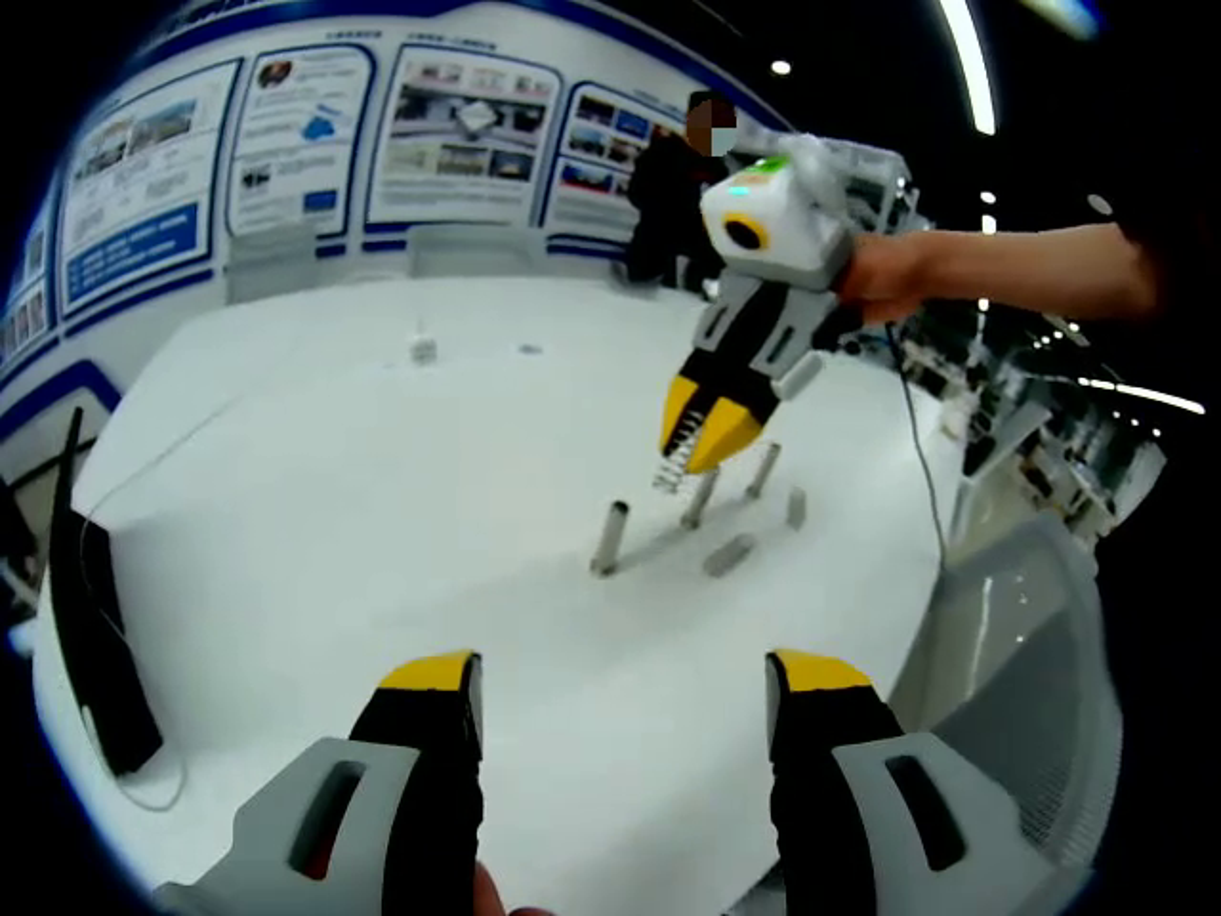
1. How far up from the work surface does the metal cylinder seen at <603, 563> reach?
5.7 cm
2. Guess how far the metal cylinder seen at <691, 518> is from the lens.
32.6 cm
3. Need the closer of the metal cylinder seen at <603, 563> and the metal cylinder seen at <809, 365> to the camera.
The metal cylinder seen at <809, 365>
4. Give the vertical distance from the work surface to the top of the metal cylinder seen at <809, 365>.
17.2 cm
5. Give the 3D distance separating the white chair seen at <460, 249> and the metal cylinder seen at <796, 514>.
105.9 cm
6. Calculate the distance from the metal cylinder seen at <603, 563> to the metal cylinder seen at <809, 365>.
17.6 cm
